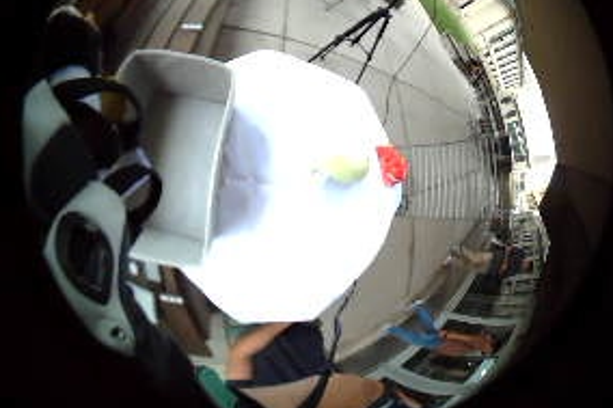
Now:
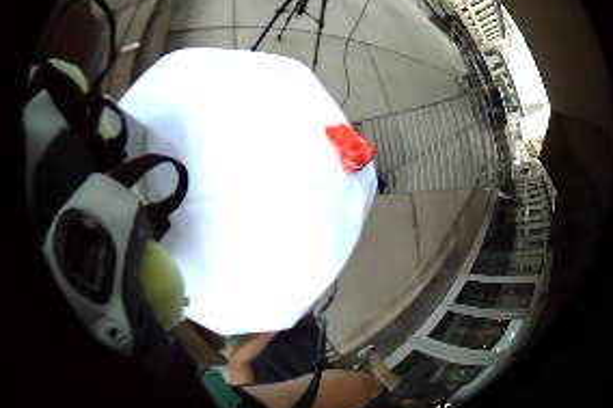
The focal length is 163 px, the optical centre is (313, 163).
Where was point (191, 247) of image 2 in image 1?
[258, 220]
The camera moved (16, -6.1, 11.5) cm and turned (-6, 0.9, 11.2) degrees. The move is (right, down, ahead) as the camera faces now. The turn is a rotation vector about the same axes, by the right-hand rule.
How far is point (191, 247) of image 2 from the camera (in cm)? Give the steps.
In image 1: (258, 220)
Lens distortion: too large to triangulate
Estimated depth ≈ 28.4 cm
